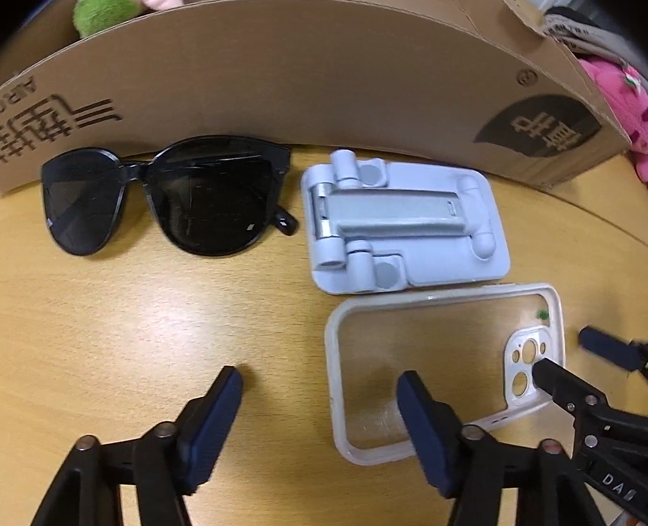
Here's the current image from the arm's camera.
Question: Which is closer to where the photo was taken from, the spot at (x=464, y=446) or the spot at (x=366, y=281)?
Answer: the spot at (x=464, y=446)

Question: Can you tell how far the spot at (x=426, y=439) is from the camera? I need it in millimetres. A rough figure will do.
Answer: around 76 mm

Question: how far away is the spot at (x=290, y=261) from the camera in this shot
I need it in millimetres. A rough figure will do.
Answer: around 146 mm

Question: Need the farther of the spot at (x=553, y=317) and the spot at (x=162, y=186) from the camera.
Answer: the spot at (x=553, y=317)

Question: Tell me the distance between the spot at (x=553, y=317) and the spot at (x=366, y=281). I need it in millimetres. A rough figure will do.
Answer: around 145 mm

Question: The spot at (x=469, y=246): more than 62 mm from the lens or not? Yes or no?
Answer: yes

